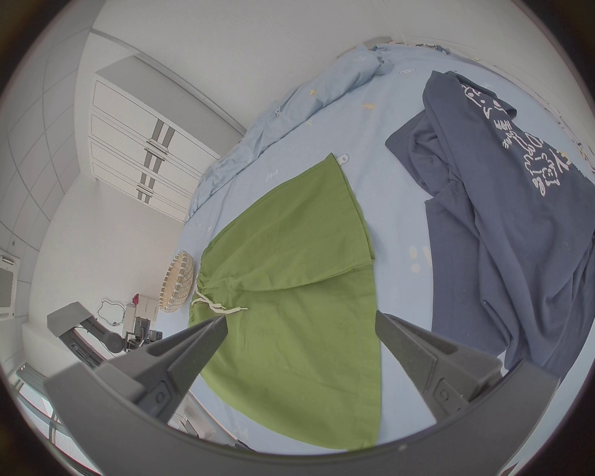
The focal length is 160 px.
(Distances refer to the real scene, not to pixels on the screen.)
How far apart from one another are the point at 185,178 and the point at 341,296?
74.42 inches

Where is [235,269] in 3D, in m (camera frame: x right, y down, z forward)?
(-0.120, 0.061, 0.303)

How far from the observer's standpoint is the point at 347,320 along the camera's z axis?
177mm

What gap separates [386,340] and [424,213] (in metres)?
0.171

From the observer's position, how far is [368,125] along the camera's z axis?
0.291 meters

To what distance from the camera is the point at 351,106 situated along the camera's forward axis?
0.363m

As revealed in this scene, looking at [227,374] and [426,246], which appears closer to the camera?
[426,246]

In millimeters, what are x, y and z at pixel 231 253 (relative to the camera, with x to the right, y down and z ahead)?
(-159, 36, 375)

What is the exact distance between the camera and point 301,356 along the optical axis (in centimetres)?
18.9

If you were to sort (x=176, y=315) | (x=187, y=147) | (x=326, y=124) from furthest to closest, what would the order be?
1. (x=187, y=147)
2. (x=176, y=315)
3. (x=326, y=124)

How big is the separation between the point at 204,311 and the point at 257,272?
0.236 meters

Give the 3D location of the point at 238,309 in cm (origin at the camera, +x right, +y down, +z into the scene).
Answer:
(-11.9, 14.5, 30.1)

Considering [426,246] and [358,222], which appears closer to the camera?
[426,246]

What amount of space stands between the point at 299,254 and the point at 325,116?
0.461 m

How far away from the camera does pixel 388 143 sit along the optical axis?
23.7 cm

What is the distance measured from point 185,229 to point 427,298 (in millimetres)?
1400

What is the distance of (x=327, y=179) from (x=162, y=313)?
1.167 metres

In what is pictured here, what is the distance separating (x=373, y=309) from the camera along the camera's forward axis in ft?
0.540

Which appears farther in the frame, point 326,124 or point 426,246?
point 326,124

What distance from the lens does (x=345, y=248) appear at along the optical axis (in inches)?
7.99

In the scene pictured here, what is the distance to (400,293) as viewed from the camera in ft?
0.509

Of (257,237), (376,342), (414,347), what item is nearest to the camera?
(414,347)

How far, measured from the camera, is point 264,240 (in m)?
0.307
